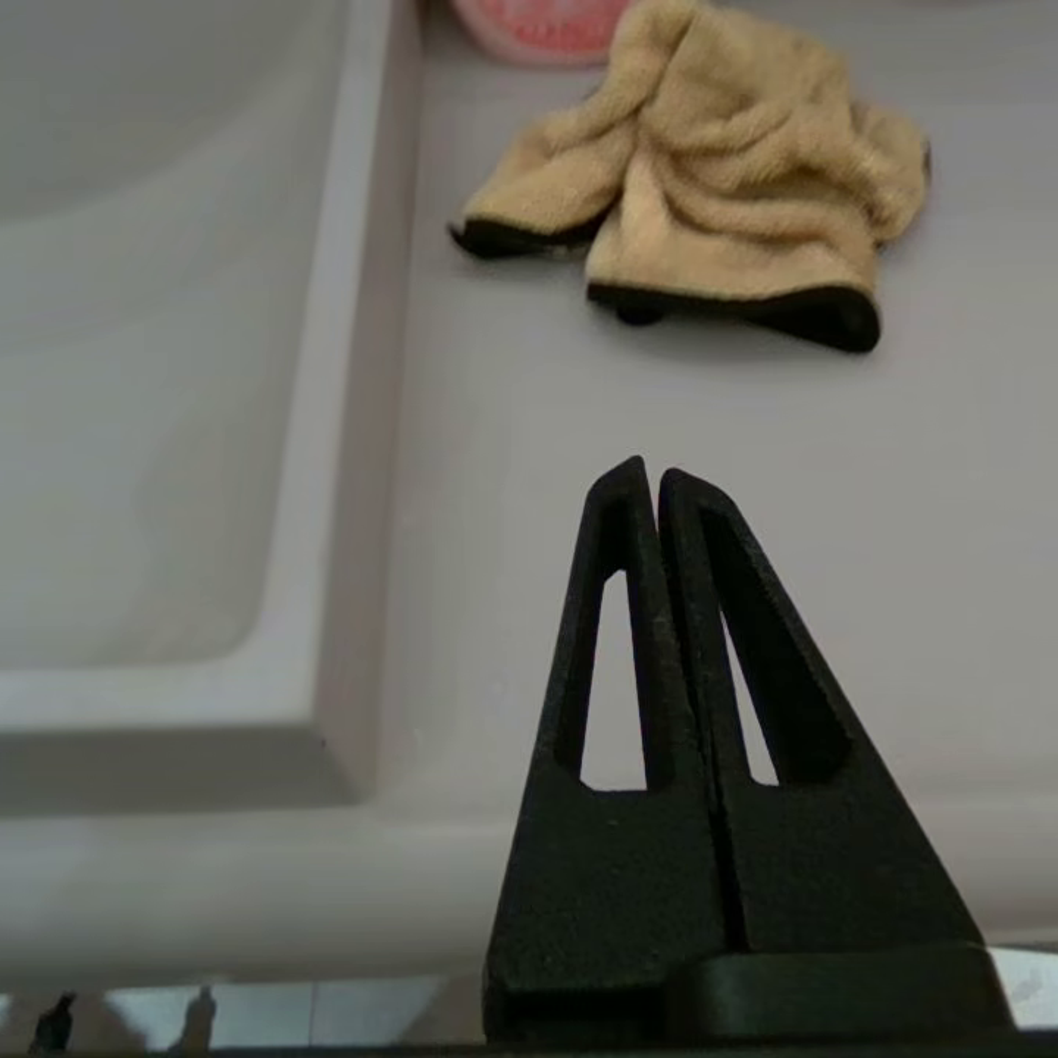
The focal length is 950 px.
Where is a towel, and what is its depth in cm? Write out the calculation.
Pixel: (714, 184)
Endpoints: (548, 116), (892, 242)
Size in the image = √((892 − 548)² + (242 − 116)²) = 366 px
Actual size ≈ 13.8 cm
Distance = focal length × actual size ÷ size in the image = 950 × 13.8 ÷ 366 = 35.8 cm
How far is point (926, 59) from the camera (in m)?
0.445
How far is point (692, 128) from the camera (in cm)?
32.4
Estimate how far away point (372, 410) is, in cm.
29.6
